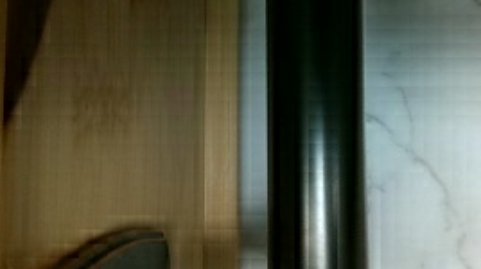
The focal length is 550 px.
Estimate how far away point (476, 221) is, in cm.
19.1
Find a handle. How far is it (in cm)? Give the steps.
Position in the image: (314, 90)
Endpoints: (269, 72), (362, 71)
Size in pixels = √((362 − 269)² + (72 − 71)²) = 93 px
Real size ≈ 2.0 cm
Depth = focal length × real size ÷ size in pixels = 550 × 2.0 ÷ 93 = 11.8 cm
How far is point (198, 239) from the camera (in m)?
0.18
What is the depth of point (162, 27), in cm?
15.9
